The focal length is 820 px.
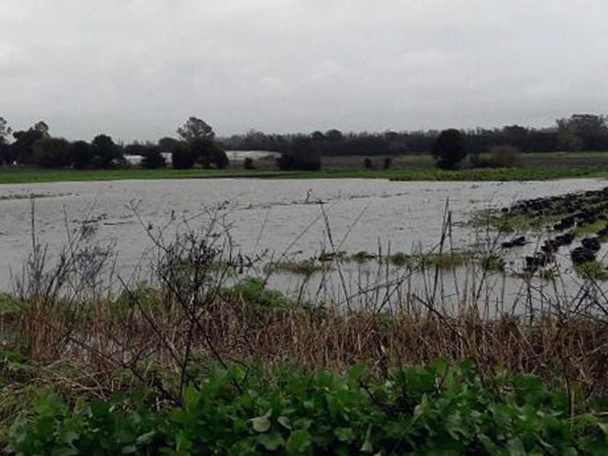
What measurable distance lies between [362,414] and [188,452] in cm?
77

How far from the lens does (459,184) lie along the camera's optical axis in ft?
214

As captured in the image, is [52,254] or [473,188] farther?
[473,188]

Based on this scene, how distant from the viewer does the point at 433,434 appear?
11.4 ft

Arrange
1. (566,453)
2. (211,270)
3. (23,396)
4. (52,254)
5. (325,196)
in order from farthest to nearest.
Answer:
1. (325,196)
2. (52,254)
3. (211,270)
4. (23,396)
5. (566,453)

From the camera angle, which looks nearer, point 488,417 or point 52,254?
point 488,417

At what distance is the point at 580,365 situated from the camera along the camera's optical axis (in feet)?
17.5

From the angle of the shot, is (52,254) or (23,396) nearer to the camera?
(23,396)

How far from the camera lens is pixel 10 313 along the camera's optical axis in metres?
8.85

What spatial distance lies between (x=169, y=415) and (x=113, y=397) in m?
0.50

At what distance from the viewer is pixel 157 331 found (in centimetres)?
503

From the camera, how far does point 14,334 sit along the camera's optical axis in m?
7.36

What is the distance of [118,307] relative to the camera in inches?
328

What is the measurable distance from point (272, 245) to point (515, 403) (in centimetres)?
1735

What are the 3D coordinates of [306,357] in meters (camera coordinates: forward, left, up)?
(6.03, -0.02, -0.95)

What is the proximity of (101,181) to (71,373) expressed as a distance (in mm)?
76281

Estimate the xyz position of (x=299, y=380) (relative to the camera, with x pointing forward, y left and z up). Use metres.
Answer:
(3.91, 0.02, -0.72)

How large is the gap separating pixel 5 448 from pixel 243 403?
3.86 feet

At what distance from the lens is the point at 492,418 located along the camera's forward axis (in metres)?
3.53

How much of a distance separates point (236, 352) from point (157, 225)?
2108 cm

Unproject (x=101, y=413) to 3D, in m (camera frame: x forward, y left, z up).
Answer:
(3.76, 0.92, -0.85)

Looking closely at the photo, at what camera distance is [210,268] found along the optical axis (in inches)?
307

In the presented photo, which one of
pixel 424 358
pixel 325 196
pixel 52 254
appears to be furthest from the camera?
pixel 325 196
